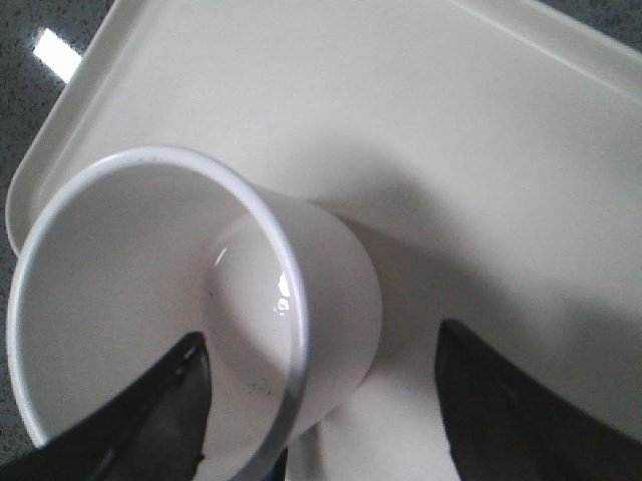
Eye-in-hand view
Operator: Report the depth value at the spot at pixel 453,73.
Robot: 7.4 inches
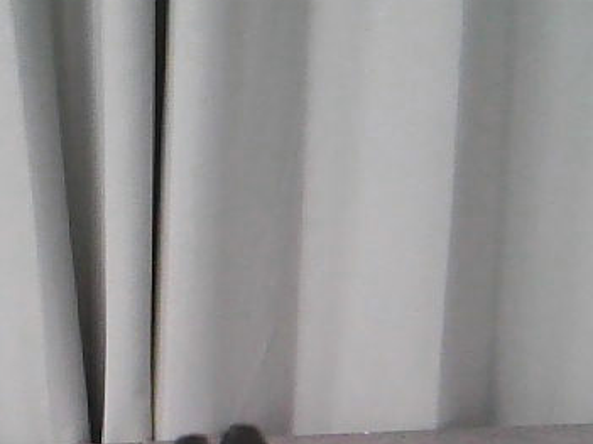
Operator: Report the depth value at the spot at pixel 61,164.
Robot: 24.9 inches
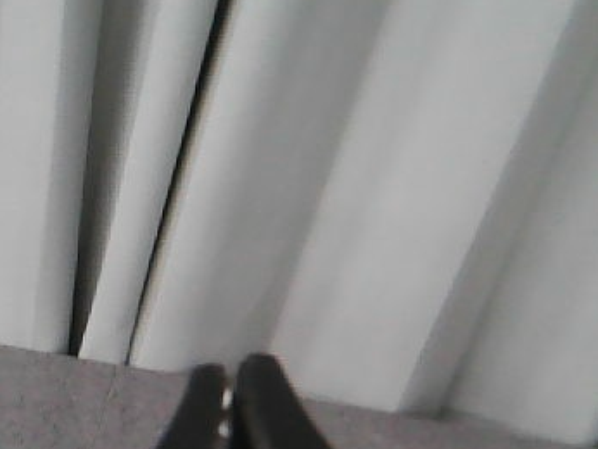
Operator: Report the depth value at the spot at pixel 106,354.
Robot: 28.4 inches
